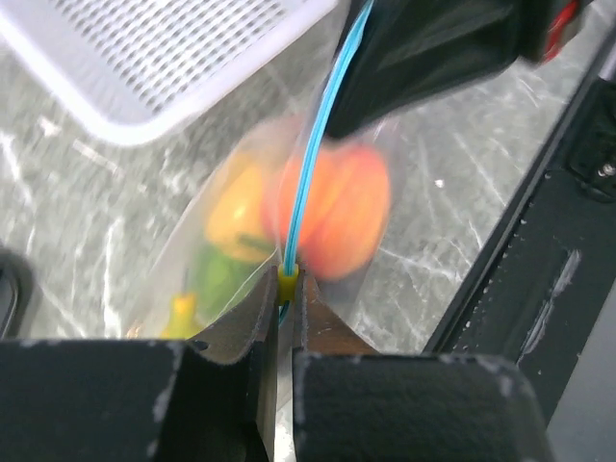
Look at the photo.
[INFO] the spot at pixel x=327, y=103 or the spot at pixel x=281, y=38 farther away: The spot at pixel x=281, y=38
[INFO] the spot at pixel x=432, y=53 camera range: 0.14m
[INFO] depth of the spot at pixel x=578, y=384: 0.37m
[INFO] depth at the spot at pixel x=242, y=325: 0.09m
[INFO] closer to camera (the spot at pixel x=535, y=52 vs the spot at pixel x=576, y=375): The spot at pixel x=535, y=52
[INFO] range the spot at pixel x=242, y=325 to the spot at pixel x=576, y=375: 0.42m
